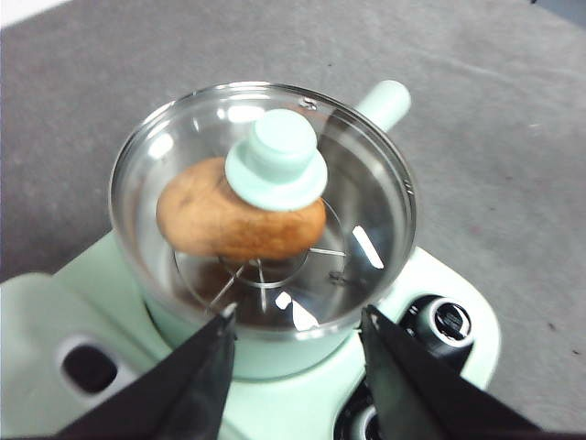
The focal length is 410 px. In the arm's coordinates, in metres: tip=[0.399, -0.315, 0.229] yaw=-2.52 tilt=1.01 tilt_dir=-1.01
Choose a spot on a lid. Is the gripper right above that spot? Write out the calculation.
Lid: at (169, 147)
Going straight down, the gripper lands at: (278, 412)
Gap right in the image ~ -0.067 m
Gap up in the image ~ 0.113 m
Image right, in the arm's axes = (cos(yaw), sin(yaw)) = (cos(-2.52), sin(-2.52)) = (-0.813, -0.582)
Image up, in the arm's axes = (-sin(yaw), cos(yaw)) = (0.582, -0.813)
Move = gap right * image right + gap up * image up = -0.067 * (-0.813, -0.582) + 0.113 * (0.582, -0.813) = (0.120, -0.053) m
Target = tip + move = (0.399, -0.315) + (0.120, -0.053) = (0.519, -0.368) m
Distance to move = sqrt(0.120**2 + (-0.053)**2) = 0.131 m
Lined up (within 0.02 m)? 0.131 >= 0.02, so no
